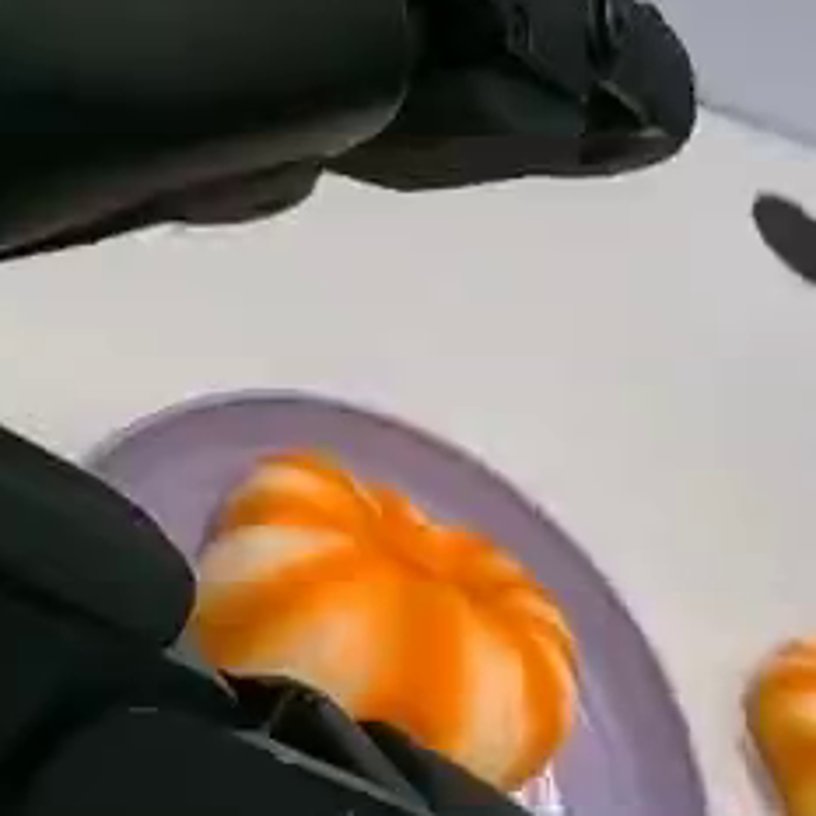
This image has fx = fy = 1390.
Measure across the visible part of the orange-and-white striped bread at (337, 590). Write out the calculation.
Physical span ≈ 9.6 cm
Endpoints: (210, 537), (575, 691)
Span in the image = sqrt((575 - 210)^2 + (691 - 537)^2) = 396 px
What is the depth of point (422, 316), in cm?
46.6
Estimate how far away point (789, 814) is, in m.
0.423
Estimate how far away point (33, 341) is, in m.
0.375
